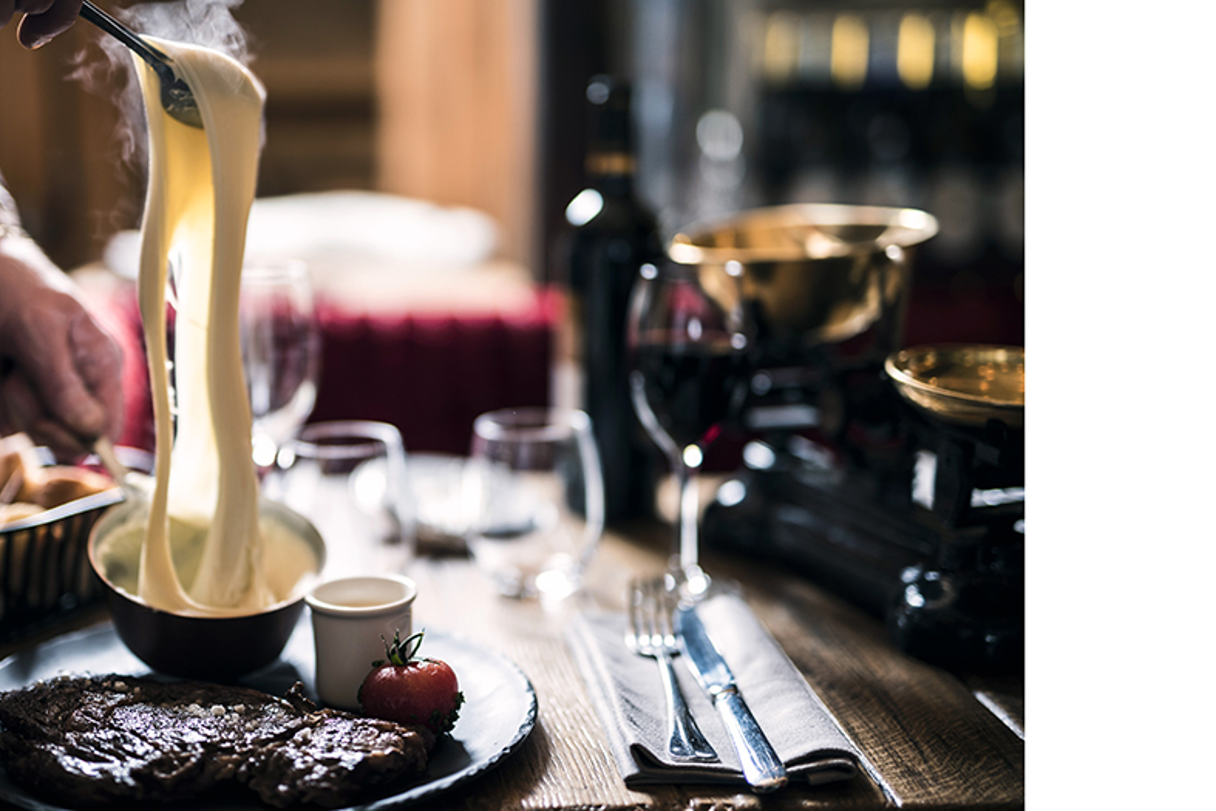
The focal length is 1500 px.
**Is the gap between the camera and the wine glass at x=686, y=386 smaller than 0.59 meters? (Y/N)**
N

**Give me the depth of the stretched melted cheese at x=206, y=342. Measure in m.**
0.774 meters

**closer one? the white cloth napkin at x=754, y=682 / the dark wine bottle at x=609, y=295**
The white cloth napkin

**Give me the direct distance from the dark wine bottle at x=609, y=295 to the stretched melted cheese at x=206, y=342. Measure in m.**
0.411 meters

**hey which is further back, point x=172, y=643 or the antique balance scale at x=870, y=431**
The antique balance scale at x=870, y=431

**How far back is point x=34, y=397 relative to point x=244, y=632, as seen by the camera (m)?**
0.173 meters

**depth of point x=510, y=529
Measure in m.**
0.965 meters

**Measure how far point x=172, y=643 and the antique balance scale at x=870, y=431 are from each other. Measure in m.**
0.464 meters

